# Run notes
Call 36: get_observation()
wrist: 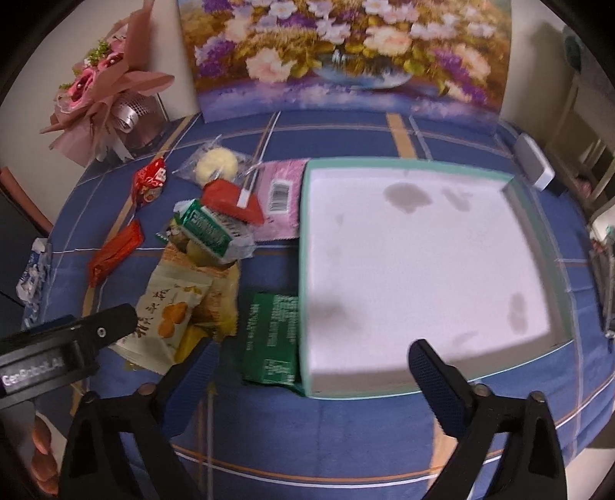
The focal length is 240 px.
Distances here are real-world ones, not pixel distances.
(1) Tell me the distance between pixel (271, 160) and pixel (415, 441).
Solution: 0.353 m.
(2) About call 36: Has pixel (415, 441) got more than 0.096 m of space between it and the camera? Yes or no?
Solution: Yes.
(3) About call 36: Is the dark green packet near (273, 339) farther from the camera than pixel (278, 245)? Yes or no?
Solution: No.
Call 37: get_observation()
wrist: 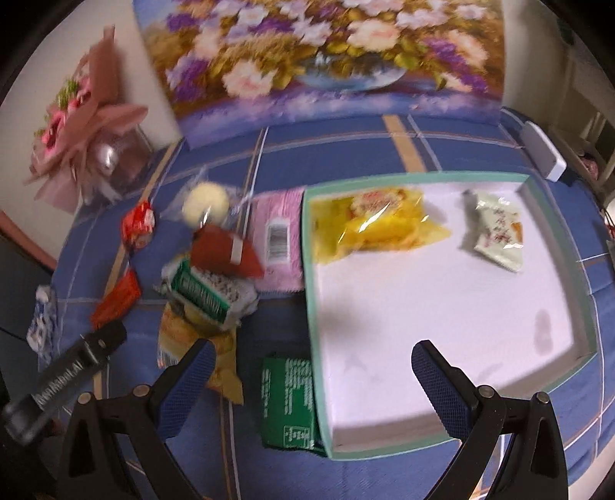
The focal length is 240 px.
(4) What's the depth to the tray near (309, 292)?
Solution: 0.173 m.
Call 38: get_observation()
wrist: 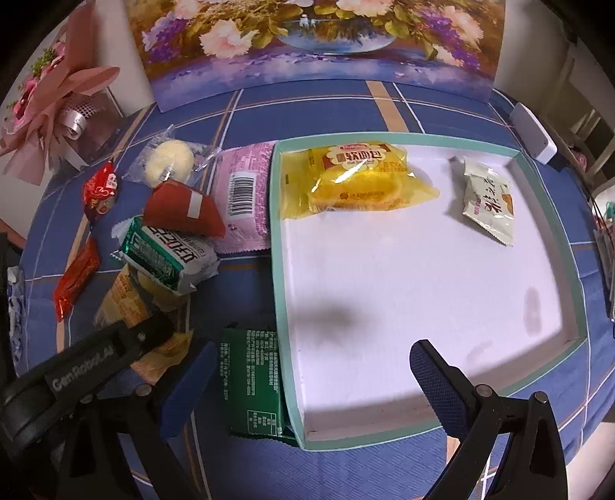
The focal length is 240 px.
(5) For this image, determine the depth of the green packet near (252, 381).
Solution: 0.123 m.
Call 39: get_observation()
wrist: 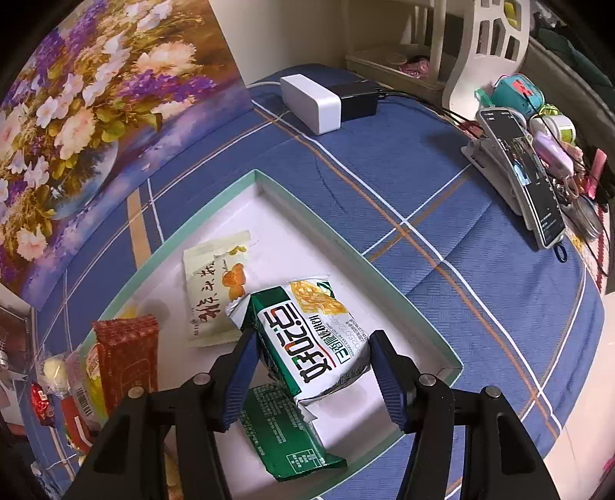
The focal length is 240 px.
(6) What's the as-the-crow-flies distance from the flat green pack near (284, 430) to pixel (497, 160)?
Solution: 0.332 m.
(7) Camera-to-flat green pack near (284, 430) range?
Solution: 0.121 m.
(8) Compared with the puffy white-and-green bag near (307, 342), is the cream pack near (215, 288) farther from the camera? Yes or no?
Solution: Yes.
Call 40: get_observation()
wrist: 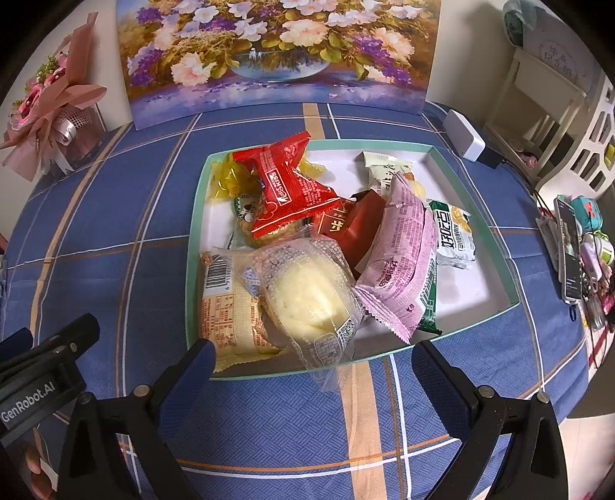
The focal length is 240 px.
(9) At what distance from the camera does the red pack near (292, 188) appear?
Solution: 0.167 m.
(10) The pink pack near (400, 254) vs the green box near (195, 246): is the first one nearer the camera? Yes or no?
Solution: Yes.
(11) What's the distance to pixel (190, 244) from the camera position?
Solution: 0.178 m.
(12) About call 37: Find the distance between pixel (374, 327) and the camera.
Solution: 0.179 m.
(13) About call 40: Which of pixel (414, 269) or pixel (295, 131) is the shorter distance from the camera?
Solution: Pixel (414, 269).
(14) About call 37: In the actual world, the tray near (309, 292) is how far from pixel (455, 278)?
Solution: 0.130 m.
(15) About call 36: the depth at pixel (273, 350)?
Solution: 0.160 m.
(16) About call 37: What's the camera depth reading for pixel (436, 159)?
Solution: 0.251 m.
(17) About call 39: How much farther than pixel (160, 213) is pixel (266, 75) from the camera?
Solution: 0.101 m.
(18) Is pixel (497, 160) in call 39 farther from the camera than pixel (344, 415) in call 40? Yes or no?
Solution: Yes.
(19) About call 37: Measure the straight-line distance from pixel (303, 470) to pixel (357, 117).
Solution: 0.450 m.
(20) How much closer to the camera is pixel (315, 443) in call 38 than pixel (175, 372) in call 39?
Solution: 0.052 m.
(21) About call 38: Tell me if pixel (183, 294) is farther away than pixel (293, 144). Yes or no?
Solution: No.
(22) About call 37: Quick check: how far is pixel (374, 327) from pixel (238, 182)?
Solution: 0.244 m.
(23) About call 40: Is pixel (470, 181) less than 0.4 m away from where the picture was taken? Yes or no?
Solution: Yes.
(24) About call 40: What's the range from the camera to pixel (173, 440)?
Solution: 0.129 m.
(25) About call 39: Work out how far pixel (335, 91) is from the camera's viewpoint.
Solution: 0.222 m.
